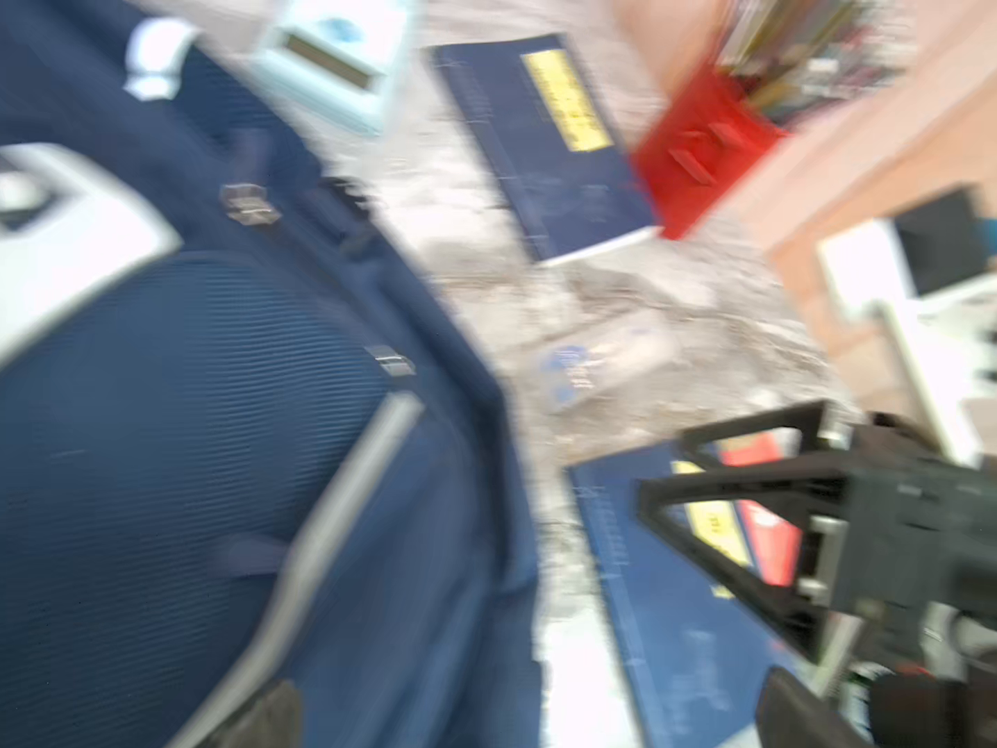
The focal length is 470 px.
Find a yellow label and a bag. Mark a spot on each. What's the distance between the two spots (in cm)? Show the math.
Yellow label: pixel (550, 71), depth ≈ 40.4 cm
Bag: pixel (203, 516), depth ≈ 15.9 cm
Difference in the image plane ≈ 34.3 cm
Depth difference = 40.4 - 15.9 = 24.5 cm
Straight-line distance = √(difference in the image plane² + depth difference²) = √(34.3² + 24.5²) = 42.2 cm
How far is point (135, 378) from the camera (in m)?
0.160
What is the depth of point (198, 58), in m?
0.215
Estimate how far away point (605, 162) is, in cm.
40.0
